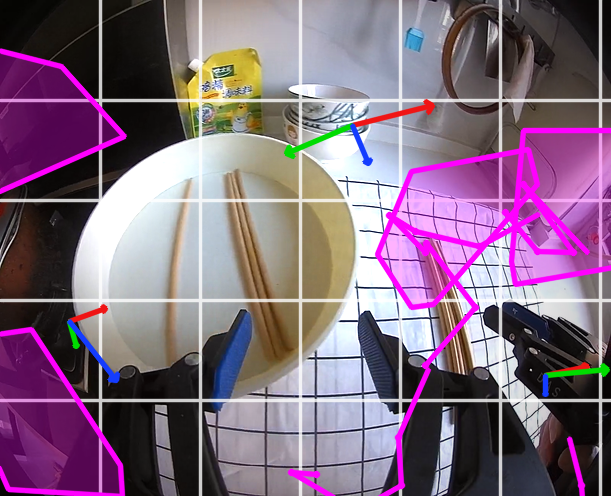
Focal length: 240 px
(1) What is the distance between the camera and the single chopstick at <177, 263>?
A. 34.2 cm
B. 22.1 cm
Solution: B.
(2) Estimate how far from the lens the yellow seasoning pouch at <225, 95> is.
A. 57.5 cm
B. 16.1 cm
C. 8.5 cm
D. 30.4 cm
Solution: D.
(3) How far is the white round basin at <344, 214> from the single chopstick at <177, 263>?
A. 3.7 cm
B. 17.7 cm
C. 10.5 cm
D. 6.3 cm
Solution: B.
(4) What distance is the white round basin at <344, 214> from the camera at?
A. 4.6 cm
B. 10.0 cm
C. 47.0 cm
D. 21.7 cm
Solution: D.
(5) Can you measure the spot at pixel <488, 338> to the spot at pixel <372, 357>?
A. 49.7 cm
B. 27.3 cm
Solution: B.
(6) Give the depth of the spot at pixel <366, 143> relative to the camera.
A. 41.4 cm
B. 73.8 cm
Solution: A.
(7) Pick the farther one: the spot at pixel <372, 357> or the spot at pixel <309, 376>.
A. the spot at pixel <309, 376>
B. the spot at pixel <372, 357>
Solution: A.
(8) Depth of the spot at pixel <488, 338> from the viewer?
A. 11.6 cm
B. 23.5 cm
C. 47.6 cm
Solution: B.
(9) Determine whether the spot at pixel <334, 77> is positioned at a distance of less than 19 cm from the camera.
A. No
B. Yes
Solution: A.
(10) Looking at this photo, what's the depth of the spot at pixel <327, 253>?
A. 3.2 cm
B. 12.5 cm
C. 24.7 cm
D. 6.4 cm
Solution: C.
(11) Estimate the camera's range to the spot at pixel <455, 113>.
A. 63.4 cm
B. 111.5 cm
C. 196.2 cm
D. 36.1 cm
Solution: D.
